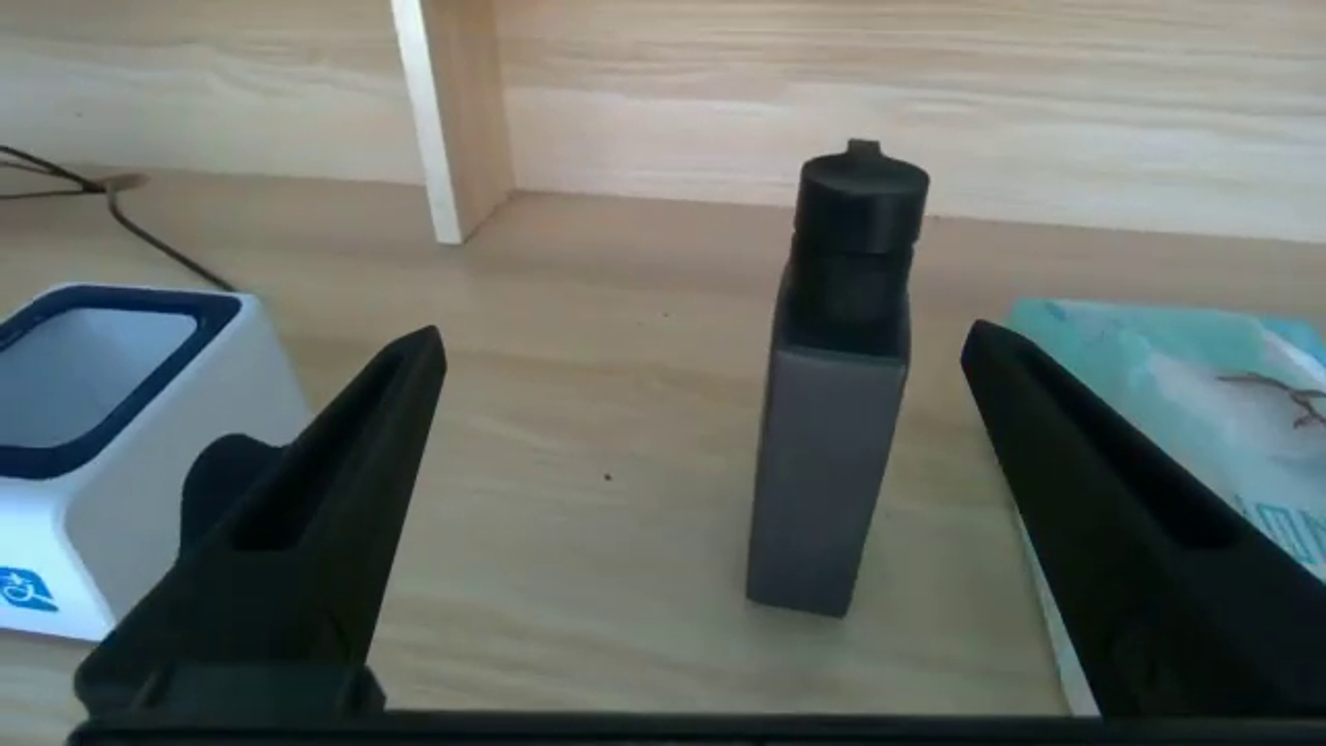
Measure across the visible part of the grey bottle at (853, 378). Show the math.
Actual size ≈ 3.3 cm
Endpoints: (769, 369), (905, 385)
Size in pixels = √((905 − 769)² + (385 − 369)²) = 137 px
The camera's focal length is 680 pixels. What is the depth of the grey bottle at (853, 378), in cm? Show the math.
Distance = focal length × actual size ÷ size in pixels = 680 × 3.3 ÷ 137 = 16.4 cm
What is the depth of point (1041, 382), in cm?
10.4
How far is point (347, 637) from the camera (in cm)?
8.0
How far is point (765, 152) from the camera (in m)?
0.46
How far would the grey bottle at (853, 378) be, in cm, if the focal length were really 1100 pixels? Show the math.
Distance = focal length × actual size ÷ size in pixels = 1100 × 3.3 ÷ 137 = 26.5 cm
